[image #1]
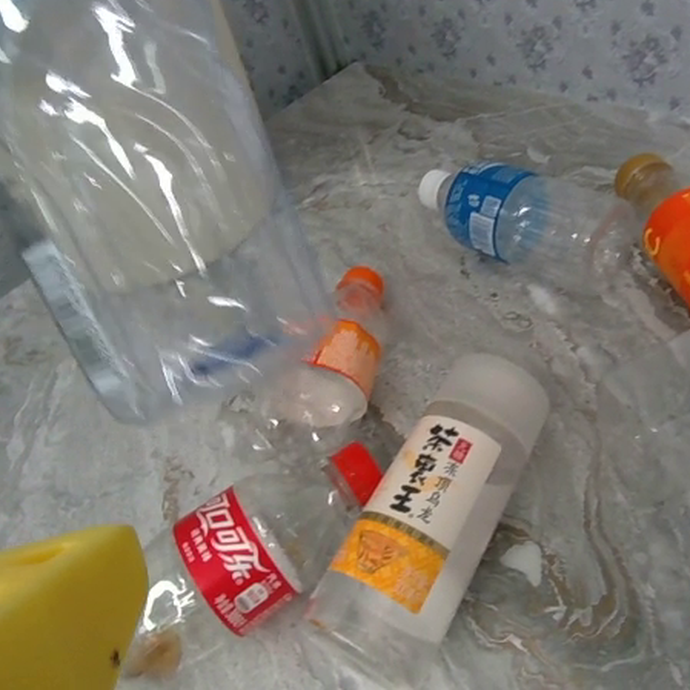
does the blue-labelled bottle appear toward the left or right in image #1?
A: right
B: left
A
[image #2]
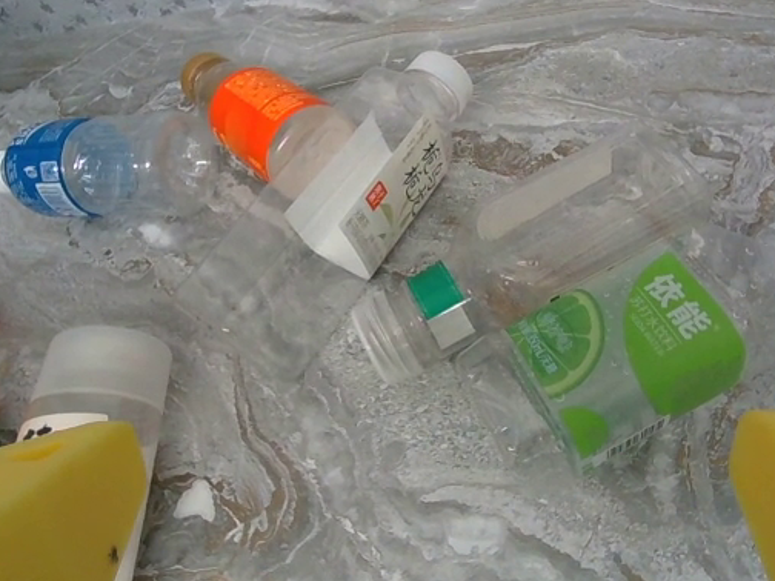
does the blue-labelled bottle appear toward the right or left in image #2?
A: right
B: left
B
